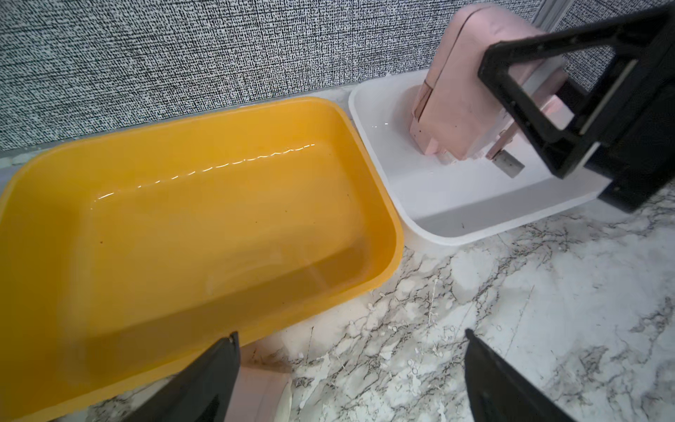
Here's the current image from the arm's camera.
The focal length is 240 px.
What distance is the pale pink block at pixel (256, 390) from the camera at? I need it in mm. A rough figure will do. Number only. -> 160
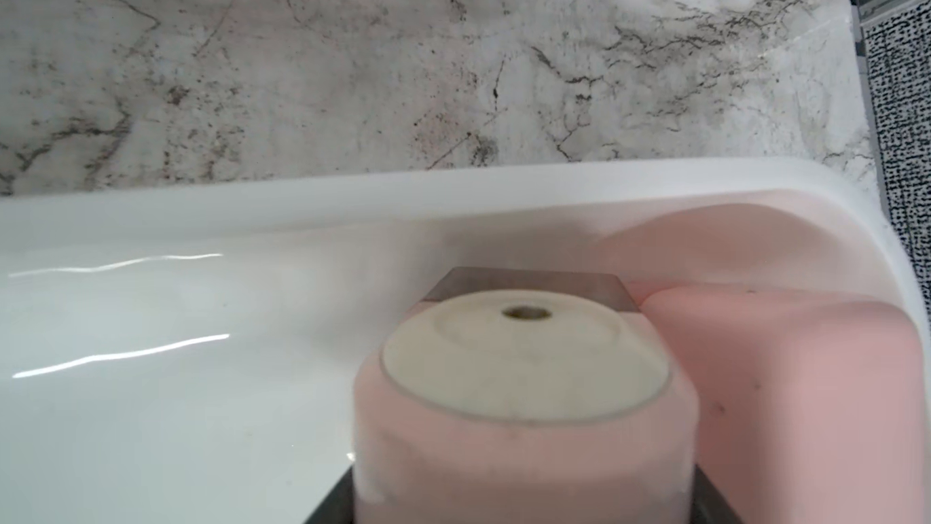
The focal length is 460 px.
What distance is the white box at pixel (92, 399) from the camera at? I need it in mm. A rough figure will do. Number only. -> 116
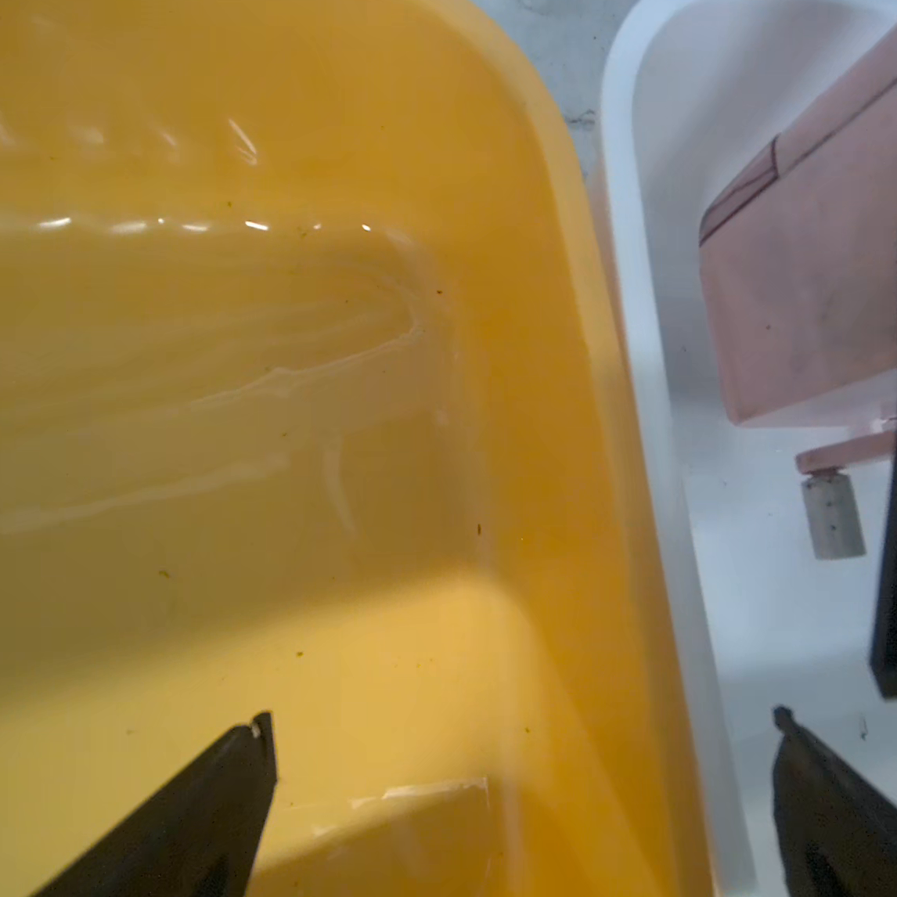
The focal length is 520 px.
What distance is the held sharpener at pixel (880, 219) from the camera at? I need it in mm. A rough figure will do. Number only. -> 109
